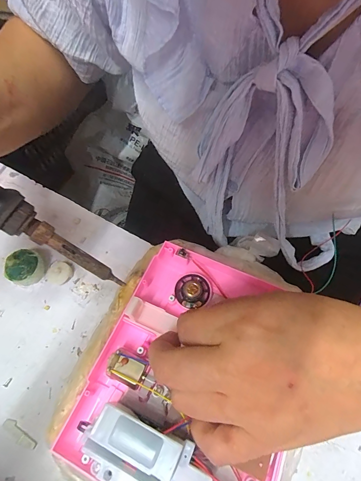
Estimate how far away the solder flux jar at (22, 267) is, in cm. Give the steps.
Edges: (3, 269), (45, 269)
Physical span ≈ 4.0 cm
Apparent span = 45 - 3 = 42 px
Focal length ≈ 280 px
Depth = focal length · physical span / apparent span = 280 · 4.0 / 42 = 26.7 cm
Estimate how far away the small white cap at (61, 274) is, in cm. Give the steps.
Edges: (46, 273), (73, 273)
Physical span ≈ 2.7 cm
Apparent span = 73 - 46 = 27 px
Depth = focal length · physical span / apparent span = 280 · 2.7 / 27 = 28.0 cm
